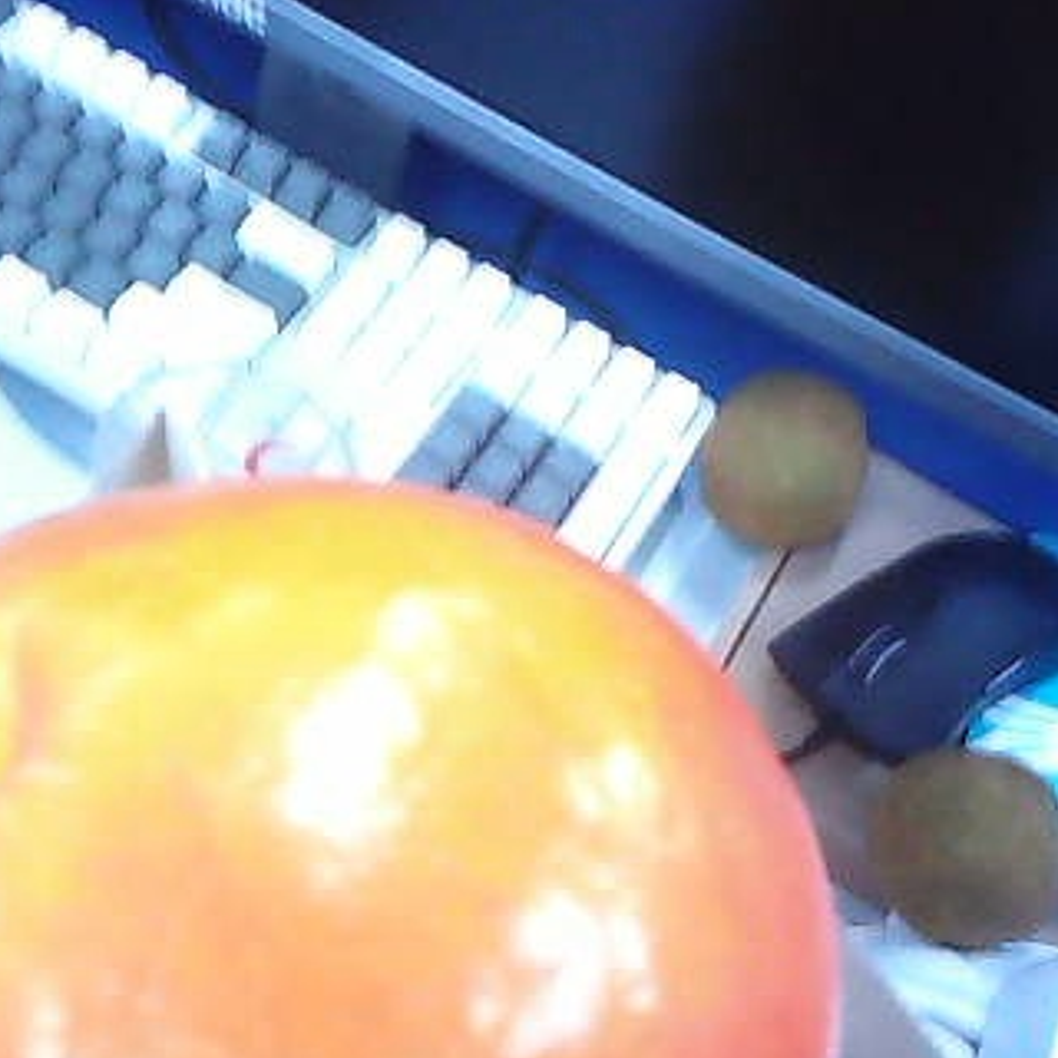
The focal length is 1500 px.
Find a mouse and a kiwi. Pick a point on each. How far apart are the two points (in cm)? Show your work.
Mouse: pixel (937, 639), depth ≈ 49.9 cm
Kiwi: pixel (781, 454), depth ≈ 54.4 cm
Offset across the image ≈ 7.5 cm
Depth offset = 54.4 − 49.9 = 4.5 cm
Distance = √(offset across the image² + depth offset²) = √(7.5² + 4.5²) = 8.7 cm
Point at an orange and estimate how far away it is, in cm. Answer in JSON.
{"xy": [249, 910], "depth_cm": 7.9}
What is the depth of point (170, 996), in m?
0.08
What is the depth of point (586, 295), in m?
0.59
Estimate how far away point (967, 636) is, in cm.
49.9
